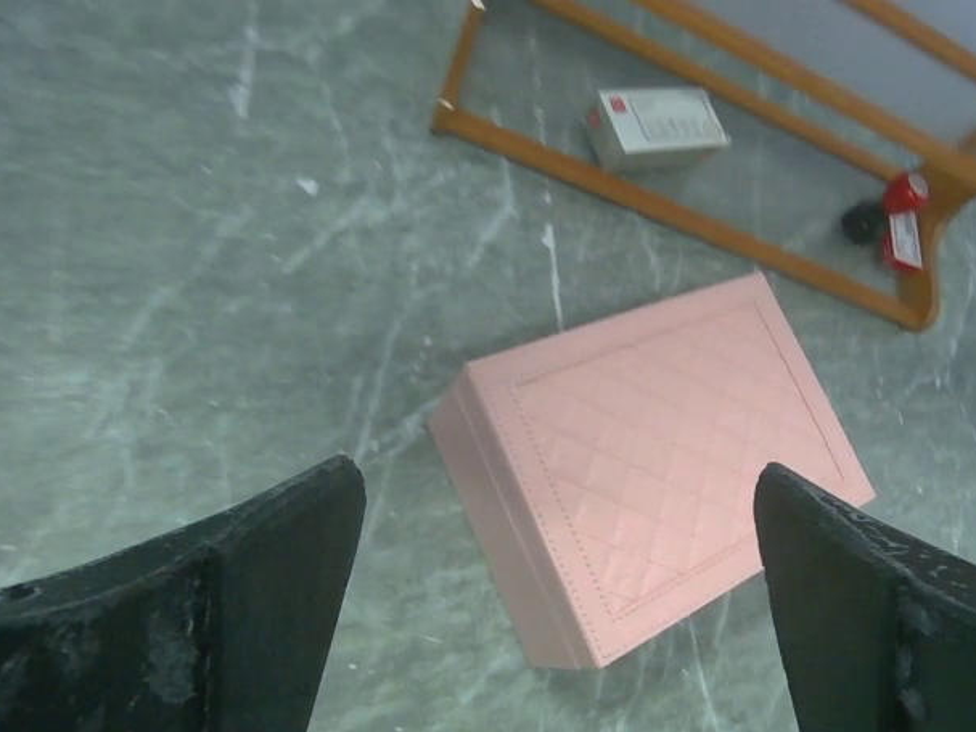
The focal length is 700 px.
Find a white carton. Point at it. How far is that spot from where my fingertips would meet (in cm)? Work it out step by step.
Where the fingertips would meet: pixel (556, 472), depth ≈ 14.9 cm
White carton: pixel (655, 129), depth ≈ 55.9 cm
Ahead = object depth - fingertip depth = 55.9 - 14.9 = 41.0 cm
Right of the fingertips ≈ 6.3 cm
Down from the fingertips ≈ -22.8 cm
Total distance = √(ahead² + right² + down²) = √(41.0² + 6.3² + (-22.8)²) = 47.3 cm
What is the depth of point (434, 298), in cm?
49.1
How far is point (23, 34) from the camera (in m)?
0.43
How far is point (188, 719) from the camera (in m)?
0.08
